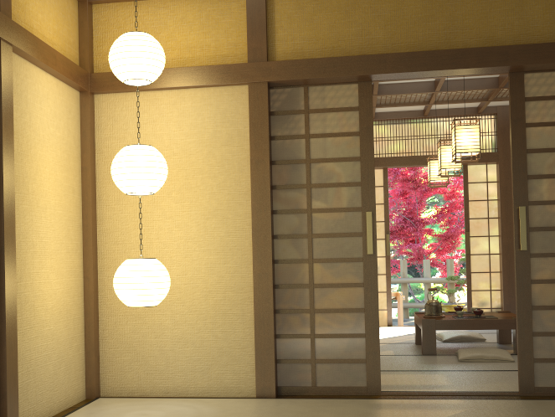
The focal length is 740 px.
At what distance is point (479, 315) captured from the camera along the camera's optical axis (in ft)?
24.4

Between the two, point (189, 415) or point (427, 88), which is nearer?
point (189, 415)

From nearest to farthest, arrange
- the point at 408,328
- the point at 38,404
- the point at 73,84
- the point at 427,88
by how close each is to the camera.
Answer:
the point at 38,404
the point at 73,84
the point at 427,88
the point at 408,328

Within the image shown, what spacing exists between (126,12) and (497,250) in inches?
266

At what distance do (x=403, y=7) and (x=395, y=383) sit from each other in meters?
2.75

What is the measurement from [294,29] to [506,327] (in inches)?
145

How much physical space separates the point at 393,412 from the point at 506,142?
6569 millimetres

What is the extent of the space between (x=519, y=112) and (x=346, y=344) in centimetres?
201

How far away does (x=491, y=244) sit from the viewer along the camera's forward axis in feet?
34.3

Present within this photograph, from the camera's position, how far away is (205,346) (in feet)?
17.3

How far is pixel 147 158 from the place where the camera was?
4572 millimetres

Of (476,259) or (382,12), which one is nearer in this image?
(382,12)

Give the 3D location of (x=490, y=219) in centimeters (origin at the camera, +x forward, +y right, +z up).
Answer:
(1047, 294, -16)

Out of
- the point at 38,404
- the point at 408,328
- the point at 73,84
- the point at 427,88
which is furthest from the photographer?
the point at 408,328

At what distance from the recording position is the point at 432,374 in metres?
6.03

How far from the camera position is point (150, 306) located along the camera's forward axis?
4.59 metres

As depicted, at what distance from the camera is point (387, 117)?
1051 centimetres

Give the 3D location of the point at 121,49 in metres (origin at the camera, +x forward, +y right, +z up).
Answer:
(4.60, -0.96, 0.98)

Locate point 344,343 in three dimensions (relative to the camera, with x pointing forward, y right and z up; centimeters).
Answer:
(530, 48, -97)

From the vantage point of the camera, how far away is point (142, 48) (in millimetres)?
4603

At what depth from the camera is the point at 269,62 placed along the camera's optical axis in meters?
5.29

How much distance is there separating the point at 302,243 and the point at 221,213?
0.62m
